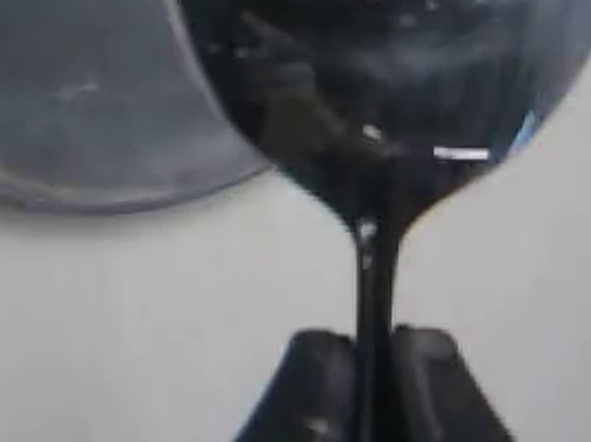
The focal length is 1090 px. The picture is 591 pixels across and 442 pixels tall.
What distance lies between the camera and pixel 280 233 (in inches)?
15.51

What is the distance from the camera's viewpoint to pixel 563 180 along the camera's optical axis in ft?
1.633

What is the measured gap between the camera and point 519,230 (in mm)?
493

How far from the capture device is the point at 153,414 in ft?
1.291

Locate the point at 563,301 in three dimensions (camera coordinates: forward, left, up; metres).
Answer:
(0.545, -0.134, -0.041)

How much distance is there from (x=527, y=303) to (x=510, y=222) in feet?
0.188

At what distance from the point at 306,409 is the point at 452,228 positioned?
368 mm

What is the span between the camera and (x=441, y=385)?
0.102 metres

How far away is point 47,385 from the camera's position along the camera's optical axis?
14.09 inches

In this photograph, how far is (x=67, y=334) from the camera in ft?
1.158

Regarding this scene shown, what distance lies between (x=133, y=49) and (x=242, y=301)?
0.115m

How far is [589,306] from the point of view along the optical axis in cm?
56.5

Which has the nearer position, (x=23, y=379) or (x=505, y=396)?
(x=23, y=379)

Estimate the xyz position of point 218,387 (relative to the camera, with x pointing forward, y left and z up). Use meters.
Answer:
(0.409, 0.028, -0.060)

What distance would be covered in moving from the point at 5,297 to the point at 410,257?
177mm

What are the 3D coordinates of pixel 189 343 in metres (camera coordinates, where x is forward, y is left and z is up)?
(0.389, 0.036, -0.042)

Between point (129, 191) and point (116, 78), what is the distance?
0.037 m

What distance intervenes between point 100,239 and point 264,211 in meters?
0.064

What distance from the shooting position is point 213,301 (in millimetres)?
388
